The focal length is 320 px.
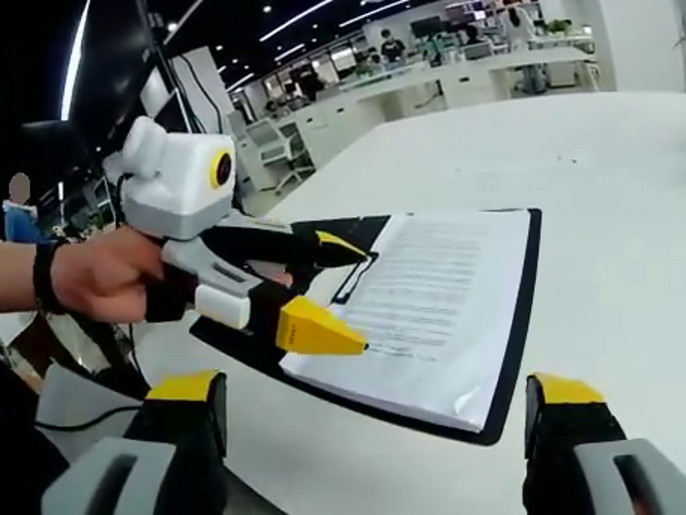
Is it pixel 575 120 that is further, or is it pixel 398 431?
pixel 575 120

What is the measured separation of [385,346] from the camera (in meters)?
0.30

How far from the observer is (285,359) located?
336mm

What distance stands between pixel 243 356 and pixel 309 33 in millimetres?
5995

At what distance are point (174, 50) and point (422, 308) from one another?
209.67 inches

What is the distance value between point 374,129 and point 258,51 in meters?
4.93

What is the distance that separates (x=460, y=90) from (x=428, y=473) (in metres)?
2.49

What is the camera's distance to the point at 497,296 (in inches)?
11.15

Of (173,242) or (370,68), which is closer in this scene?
(173,242)

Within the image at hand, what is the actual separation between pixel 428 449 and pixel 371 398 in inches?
2.65

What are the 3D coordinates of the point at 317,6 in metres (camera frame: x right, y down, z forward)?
(-0.539, -4.230, 4.150)

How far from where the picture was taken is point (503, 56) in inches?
87.10

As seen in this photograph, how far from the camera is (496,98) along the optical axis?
1978 mm

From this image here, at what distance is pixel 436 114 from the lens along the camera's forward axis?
102.8cm

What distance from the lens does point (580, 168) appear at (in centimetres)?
40.2

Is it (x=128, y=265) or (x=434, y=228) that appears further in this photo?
(x=434, y=228)

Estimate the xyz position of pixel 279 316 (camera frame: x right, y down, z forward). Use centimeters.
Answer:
(-3.4, 3.1, 16.7)

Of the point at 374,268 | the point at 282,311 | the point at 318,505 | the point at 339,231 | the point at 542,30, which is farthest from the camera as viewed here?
the point at 542,30

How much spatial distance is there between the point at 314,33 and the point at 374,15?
1226mm

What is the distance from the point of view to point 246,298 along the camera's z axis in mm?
168

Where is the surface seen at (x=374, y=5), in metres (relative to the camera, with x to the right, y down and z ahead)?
(0.485, -4.746, 4.582)

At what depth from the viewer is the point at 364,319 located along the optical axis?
340 mm

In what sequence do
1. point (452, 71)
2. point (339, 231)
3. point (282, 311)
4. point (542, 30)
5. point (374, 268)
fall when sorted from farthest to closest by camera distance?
point (542, 30) → point (452, 71) → point (339, 231) → point (374, 268) → point (282, 311)
